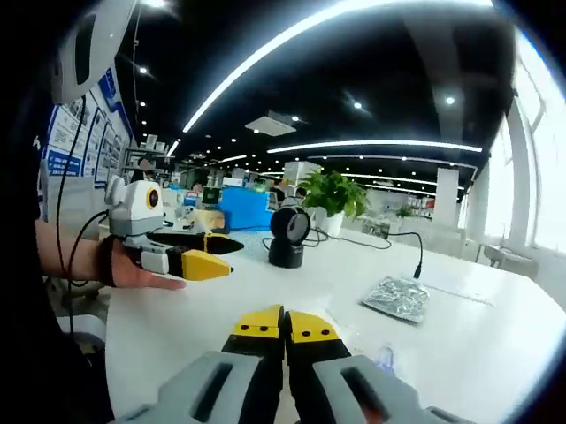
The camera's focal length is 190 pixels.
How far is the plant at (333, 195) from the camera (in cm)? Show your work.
True span ≈ 20.8 cm
Endpoints: (333, 171), (333, 215)
Span in the image = 215 − 171 = 44 px
Depth = focal length × true span / span in the image = 190 × 20.8 / 44 = 89.8 cm
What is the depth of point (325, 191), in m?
0.85
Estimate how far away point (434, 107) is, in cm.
209.5
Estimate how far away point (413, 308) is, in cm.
24.5
